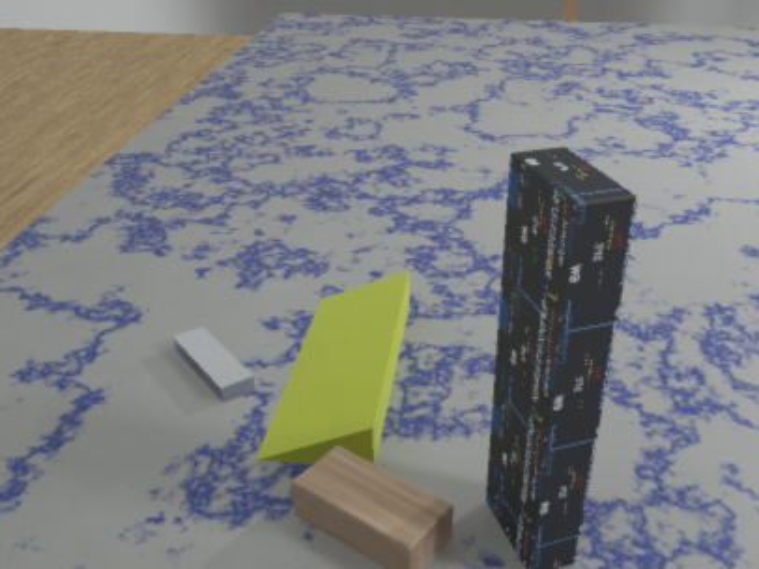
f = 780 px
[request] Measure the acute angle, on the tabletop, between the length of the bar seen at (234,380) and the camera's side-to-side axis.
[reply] 55°
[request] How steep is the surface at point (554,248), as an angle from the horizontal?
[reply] 90°
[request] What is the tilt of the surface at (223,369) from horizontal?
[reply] 0°
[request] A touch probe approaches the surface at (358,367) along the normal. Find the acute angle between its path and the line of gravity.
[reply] 23°
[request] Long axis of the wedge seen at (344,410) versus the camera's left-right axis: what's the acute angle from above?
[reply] 82°
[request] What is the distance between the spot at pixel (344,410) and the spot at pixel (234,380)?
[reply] 73 mm
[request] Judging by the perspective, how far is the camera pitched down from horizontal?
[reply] 29°
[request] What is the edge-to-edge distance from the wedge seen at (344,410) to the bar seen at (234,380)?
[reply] 16 mm
